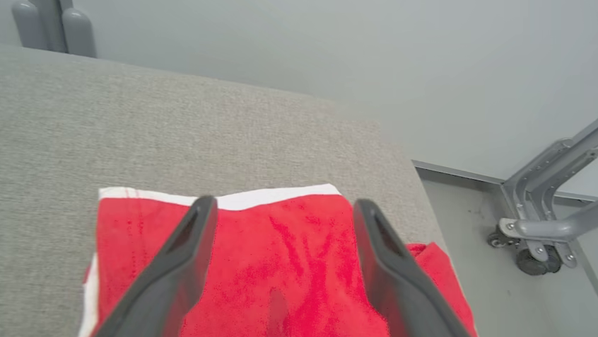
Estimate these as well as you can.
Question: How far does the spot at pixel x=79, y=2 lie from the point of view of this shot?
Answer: Its depth is about 49.6 cm.

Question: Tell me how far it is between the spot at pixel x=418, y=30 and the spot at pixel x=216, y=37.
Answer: Somewhere around 32.1 cm.

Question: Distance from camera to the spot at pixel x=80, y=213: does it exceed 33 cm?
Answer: nope

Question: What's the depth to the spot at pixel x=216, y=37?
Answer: About 55.4 cm.

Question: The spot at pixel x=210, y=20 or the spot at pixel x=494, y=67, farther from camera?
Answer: That would be the spot at pixel x=494, y=67.

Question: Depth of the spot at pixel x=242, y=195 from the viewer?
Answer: About 19.9 cm.

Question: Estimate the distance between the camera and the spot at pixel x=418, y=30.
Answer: The spot at pixel x=418, y=30 sits about 56.6 cm away.

